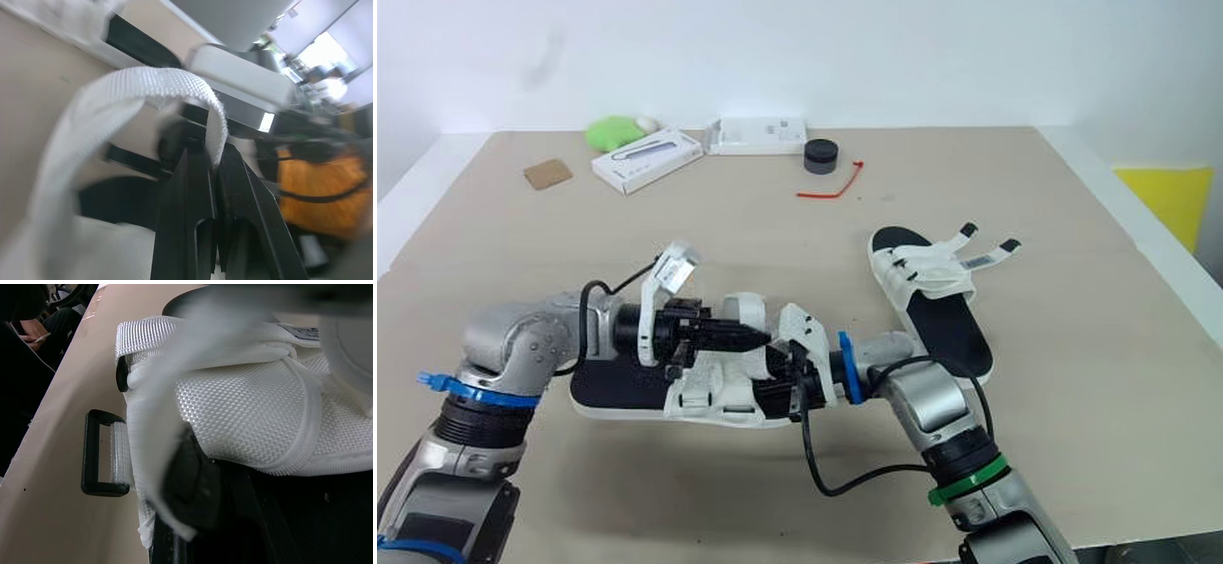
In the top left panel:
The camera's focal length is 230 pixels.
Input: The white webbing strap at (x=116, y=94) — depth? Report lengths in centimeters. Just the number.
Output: 6.1
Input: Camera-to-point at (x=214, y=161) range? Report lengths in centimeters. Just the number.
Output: 7.7
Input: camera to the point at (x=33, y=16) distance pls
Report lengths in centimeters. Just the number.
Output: 23.2
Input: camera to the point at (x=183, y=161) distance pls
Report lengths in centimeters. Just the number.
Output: 7.5
